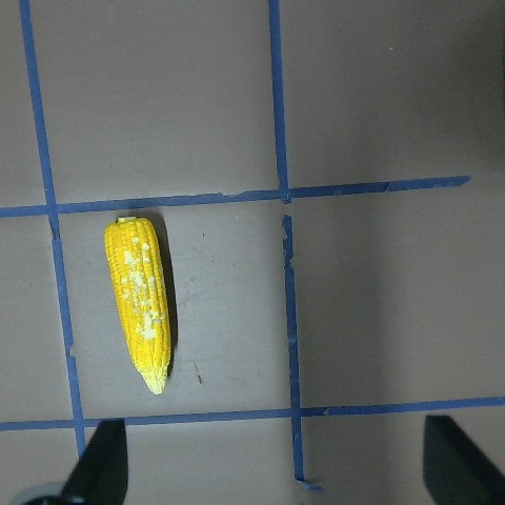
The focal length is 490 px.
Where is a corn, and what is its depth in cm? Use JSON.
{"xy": [130, 241], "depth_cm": 45.7}
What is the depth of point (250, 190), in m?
0.490
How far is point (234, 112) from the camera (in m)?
0.474
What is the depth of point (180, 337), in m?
0.522
